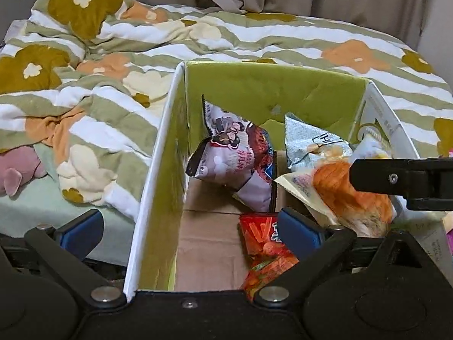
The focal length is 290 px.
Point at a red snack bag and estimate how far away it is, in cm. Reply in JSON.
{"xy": [262, 245], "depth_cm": 24.3}
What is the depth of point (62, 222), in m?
0.59
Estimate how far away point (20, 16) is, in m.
1.05
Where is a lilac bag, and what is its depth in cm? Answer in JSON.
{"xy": [233, 149], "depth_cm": 27.5}
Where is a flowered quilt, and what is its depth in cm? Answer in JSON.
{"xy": [104, 96], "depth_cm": 68.9}
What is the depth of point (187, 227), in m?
0.31
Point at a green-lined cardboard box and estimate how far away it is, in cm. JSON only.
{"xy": [268, 90], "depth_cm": 33.1}
